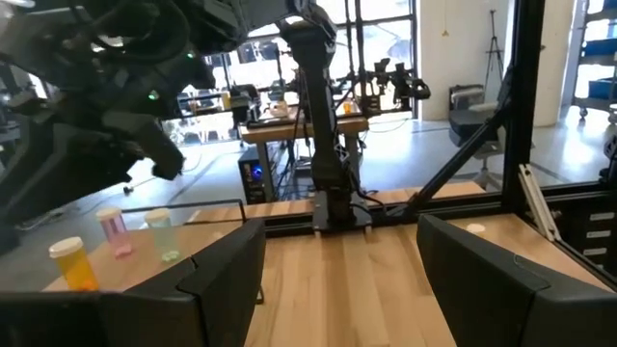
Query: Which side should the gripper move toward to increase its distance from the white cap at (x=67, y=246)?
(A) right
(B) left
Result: (A)
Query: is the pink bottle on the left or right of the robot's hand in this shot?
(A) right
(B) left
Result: (B)
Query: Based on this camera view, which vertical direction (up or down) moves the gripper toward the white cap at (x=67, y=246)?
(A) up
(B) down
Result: (B)
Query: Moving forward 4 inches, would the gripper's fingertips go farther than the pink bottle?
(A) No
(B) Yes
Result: (A)
